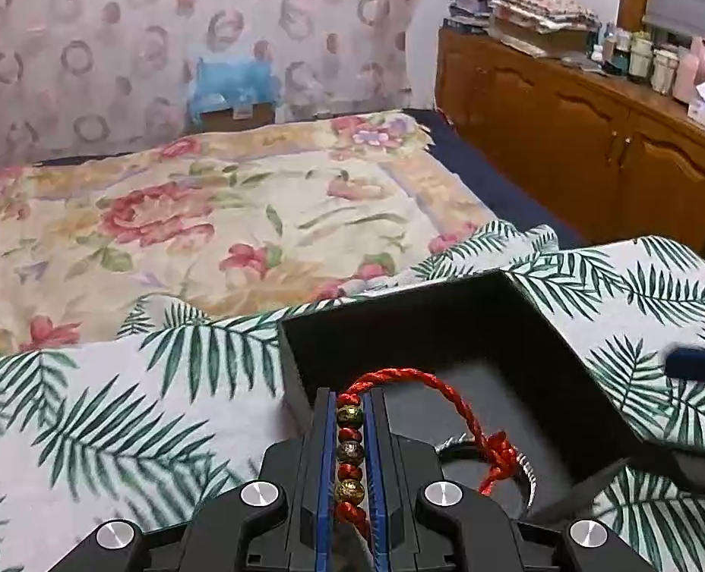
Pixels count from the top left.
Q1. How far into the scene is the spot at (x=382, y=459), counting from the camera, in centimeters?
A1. It's roughly 9.1 cm from the lens.

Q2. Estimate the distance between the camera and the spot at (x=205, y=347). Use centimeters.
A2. Depth: 27.6 cm.

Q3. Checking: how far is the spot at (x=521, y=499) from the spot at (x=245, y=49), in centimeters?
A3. About 198.2 cm, straight-line.

